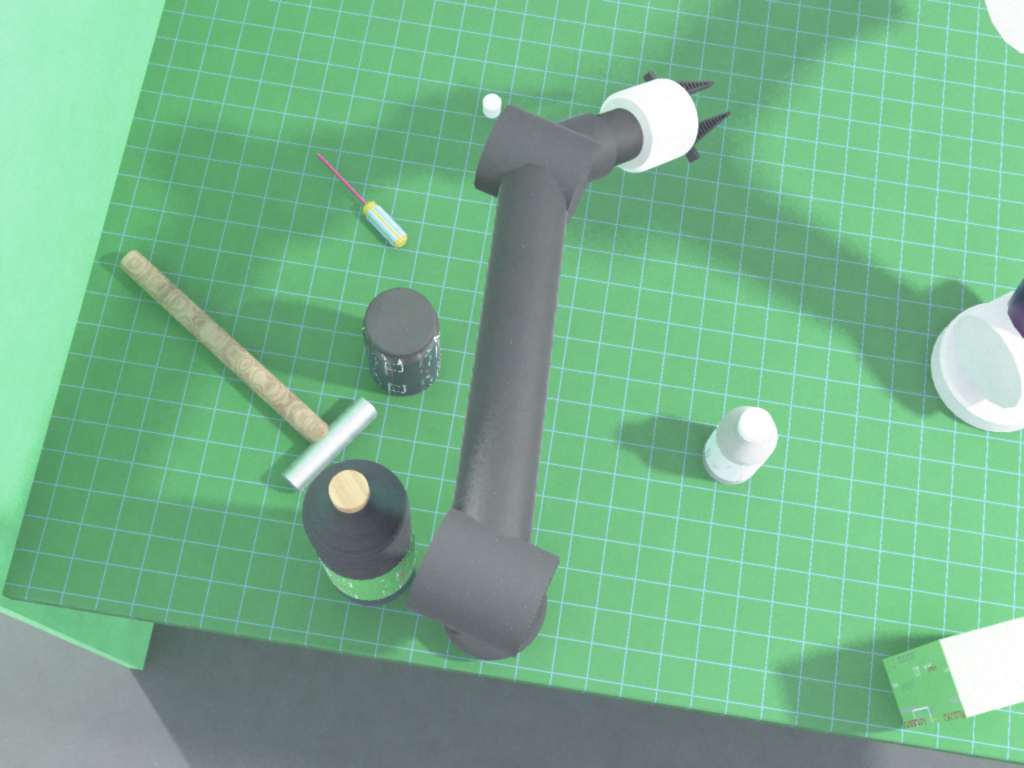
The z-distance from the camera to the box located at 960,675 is 114 cm.
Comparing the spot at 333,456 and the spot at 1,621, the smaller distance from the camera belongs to the spot at 333,456.
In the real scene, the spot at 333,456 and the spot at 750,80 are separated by 63 cm, point to point.
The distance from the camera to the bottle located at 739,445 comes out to 126 cm.
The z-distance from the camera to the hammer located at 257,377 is 134 cm.
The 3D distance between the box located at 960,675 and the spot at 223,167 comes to 89 cm.
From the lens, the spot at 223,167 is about 144 cm away.
